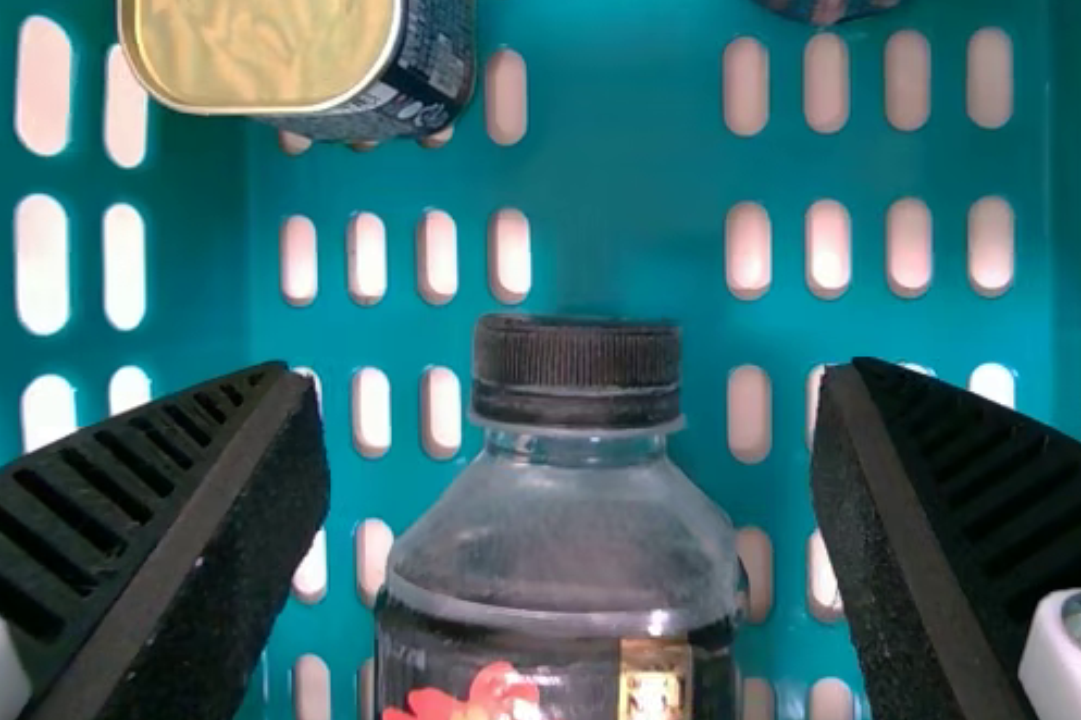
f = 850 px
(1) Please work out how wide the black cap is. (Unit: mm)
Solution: 18 mm
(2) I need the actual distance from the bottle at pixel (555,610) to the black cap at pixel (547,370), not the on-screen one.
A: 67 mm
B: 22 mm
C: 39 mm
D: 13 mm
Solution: C
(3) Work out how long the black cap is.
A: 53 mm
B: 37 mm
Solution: B
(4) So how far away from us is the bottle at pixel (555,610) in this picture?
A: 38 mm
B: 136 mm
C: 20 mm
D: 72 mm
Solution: B
